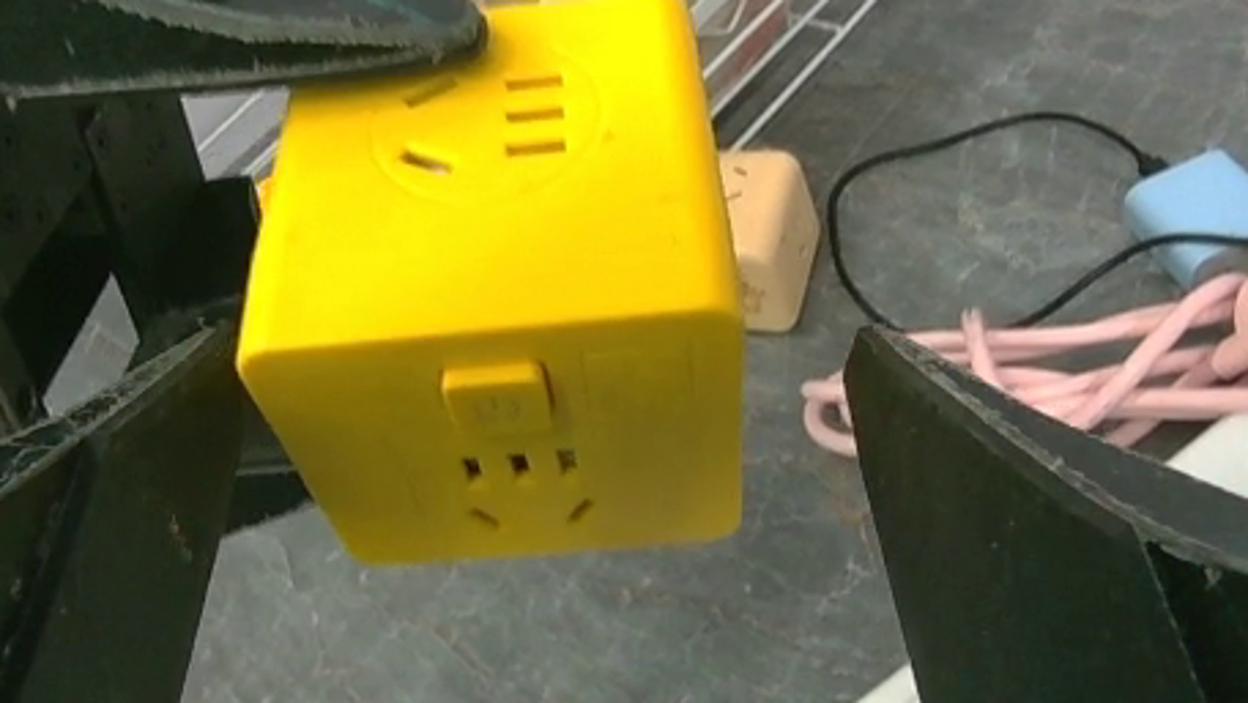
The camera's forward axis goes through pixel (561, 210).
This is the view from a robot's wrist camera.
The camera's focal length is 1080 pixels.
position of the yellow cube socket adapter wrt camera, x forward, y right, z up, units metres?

0.120, -0.008, -0.015

